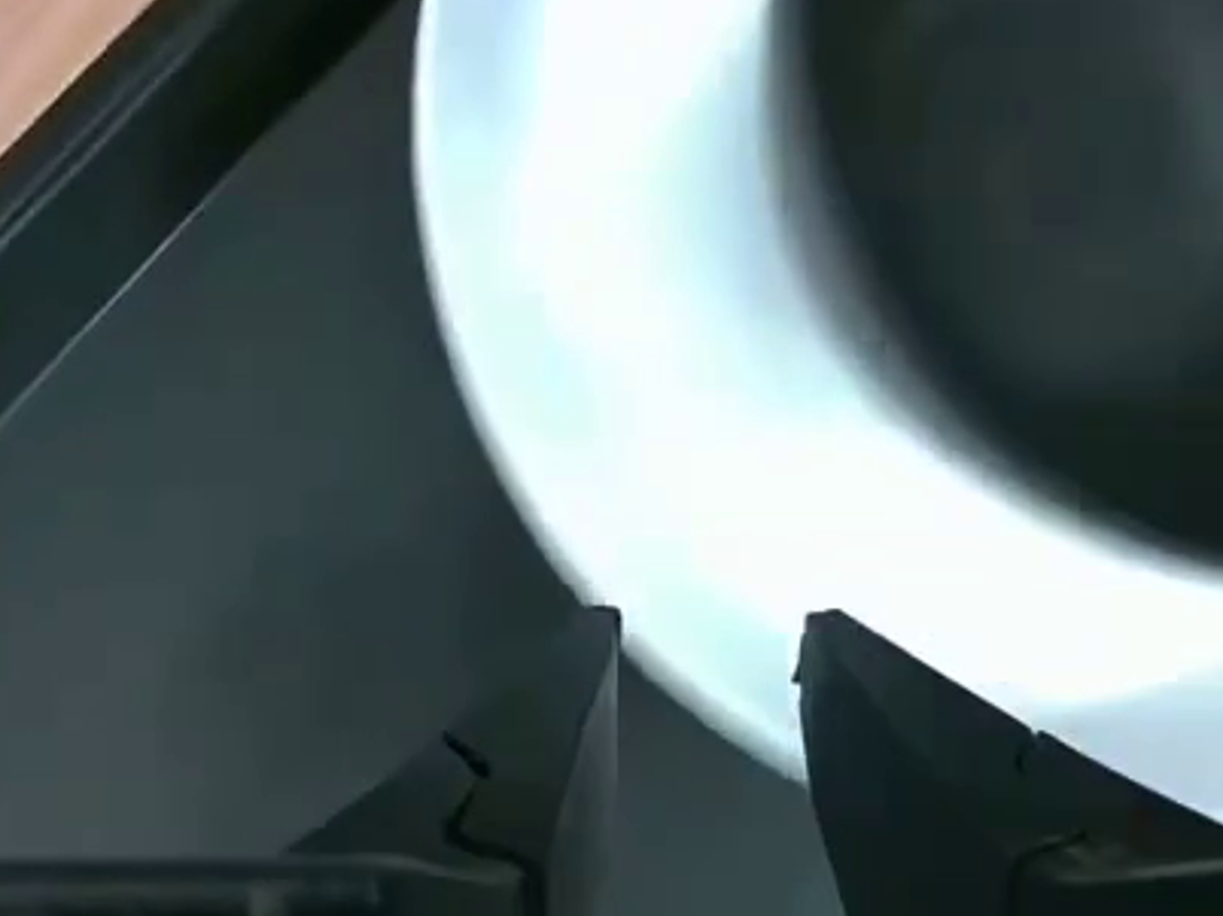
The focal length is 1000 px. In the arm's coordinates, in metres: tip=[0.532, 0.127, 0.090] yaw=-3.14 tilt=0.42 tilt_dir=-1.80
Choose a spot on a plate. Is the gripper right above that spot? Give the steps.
Plate: pixel (746, 488)
Spot straight below the gripper: (654, 618)
Gap right in the image ≈ 0.021 m
Gap up in the image ≈ 0.025 m
Image right, in the arm's axes = (cos(yaw), sin(yaw)) = (cos(-3.14), sin(-3.14)) = (-1.000, -0.002)
Image up, in the arm's axes = (-sin(yaw), cos(yaw)) = (0.002, -1.000)
Move = gap right × image right + gap up × image up = 0.021 × (-1.000, -0.002) + 0.025 × (0.002, -1.000) = (-0.021, -0.025) m
New position = tip + move = (0.532, 0.127) + (-0.021, -0.025) = (0.511, 0.102) m
Distance to move = √((-0.021)² + (-0.025)²) = 0.033 m
Lined up (within 0.02 m)? 0.033 ≥ 0.02, so no
